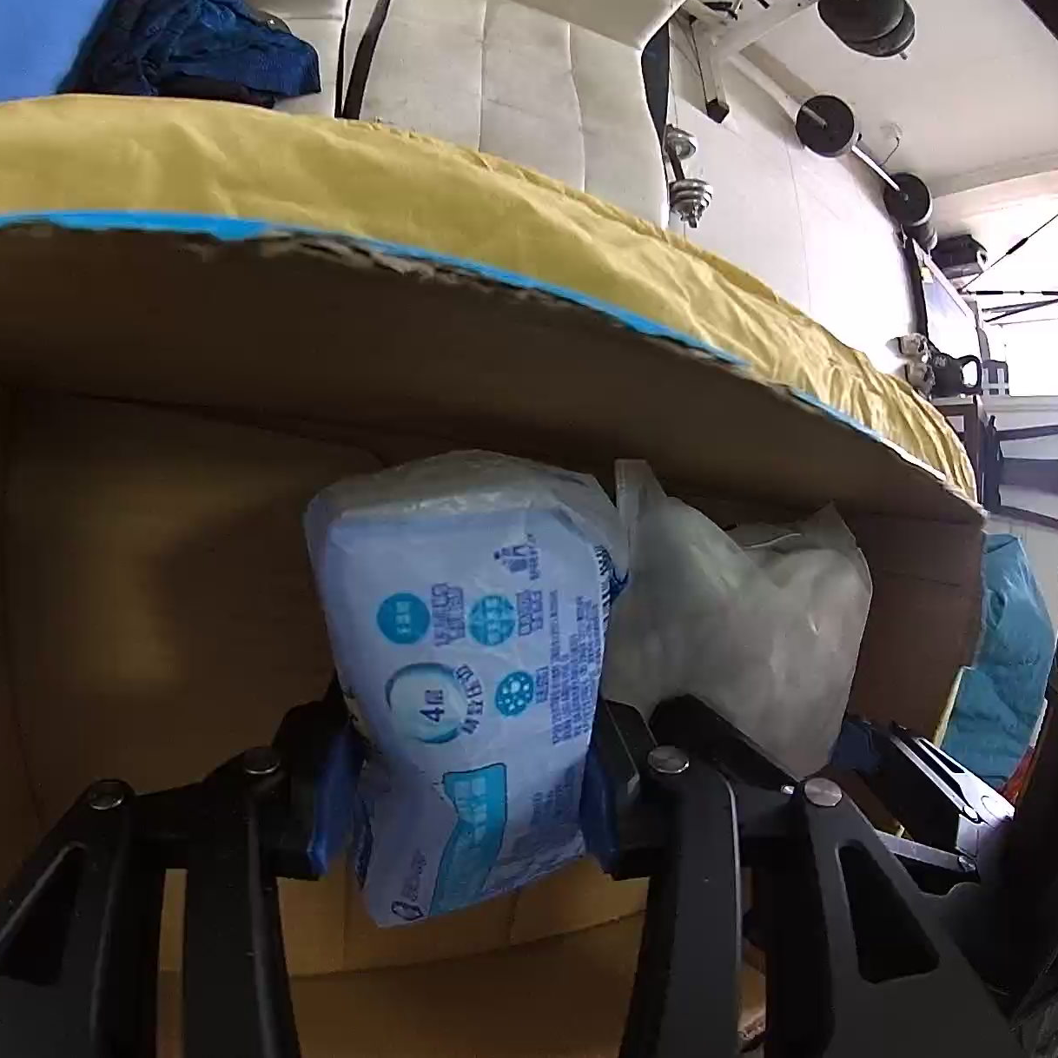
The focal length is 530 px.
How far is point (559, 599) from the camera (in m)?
0.08
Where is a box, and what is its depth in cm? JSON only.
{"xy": [122, 537], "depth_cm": 13.3}
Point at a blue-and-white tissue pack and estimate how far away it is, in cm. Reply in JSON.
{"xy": [471, 675], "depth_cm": 7.6}
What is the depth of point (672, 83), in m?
1.10
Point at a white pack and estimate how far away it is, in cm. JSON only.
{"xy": [739, 624], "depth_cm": 12.1}
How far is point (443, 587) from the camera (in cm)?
7.4
